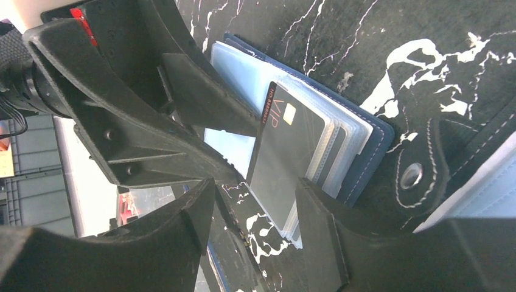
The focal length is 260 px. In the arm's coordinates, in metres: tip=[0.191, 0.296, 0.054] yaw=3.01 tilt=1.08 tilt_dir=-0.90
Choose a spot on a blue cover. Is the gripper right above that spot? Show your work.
Blue cover: at (373, 140)
Spot straight below the gripper: (288, 174)
Offset right in the image ≈ 0.049 m
Offset up in the image ≈ 0.028 m
Image right, in the arm's axes = (cos(yaw), sin(yaw)) = (cos(3.01), sin(3.01)) = (-0.991, 0.131)
Image up, in the arm's axes = (-sin(yaw), cos(yaw)) = (-0.131, -0.991)
Move = offset right × image right + offset up × image up = 0.049 × (-0.991, 0.131) + 0.028 × (-0.131, -0.991) = (-0.052, -0.021) m
Goal = tip + move = (0.191, 0.296) + (-0.052, -0.021) = (0.139, 0.275) m
Distance to move = √((-0.052)² + (-0.021)²) = 0.056 m
Lined up (within 0.02 m)? 0.056 ≥ 0.02, so no
